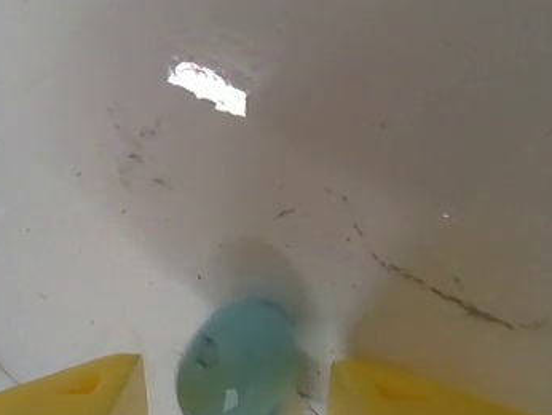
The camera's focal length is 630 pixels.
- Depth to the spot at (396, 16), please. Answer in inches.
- 2.6 inches
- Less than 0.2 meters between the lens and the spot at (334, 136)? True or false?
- true
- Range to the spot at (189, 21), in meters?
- 0.077 meters
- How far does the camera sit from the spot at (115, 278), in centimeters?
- 11.0 centimeters
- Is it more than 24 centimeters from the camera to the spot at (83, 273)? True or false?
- false
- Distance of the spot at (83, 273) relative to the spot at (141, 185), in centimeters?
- 2.7 centimeters
